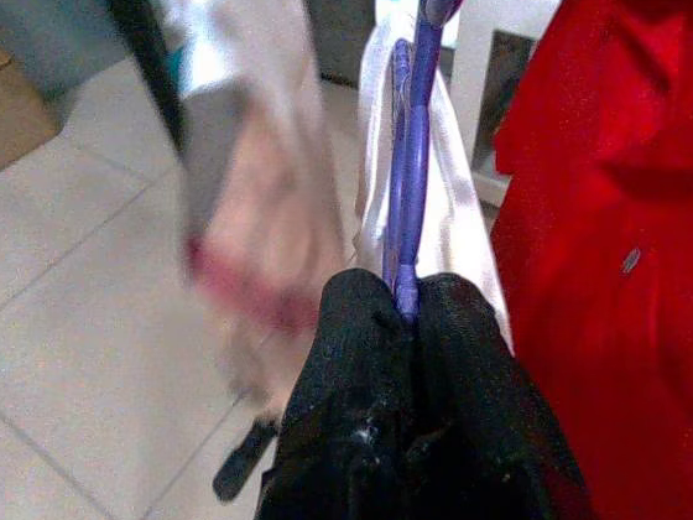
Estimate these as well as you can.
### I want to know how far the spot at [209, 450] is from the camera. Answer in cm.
Estimated at 83.8 centimeters.

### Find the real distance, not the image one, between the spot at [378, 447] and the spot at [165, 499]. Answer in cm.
They're about 87.0 centimeters apart.

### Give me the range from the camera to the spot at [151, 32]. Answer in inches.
I'd estimate 14.0 inches.

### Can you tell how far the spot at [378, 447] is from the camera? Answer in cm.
5.8 centimeters or so.

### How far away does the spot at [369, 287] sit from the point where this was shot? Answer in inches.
It's roughly 3.3 inches from the lens.

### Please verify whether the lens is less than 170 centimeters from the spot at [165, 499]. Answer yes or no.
yes

